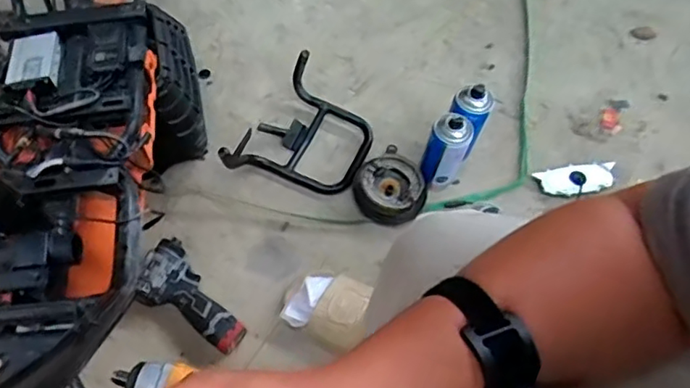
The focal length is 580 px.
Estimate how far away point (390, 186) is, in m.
1.010
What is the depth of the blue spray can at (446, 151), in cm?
100.3
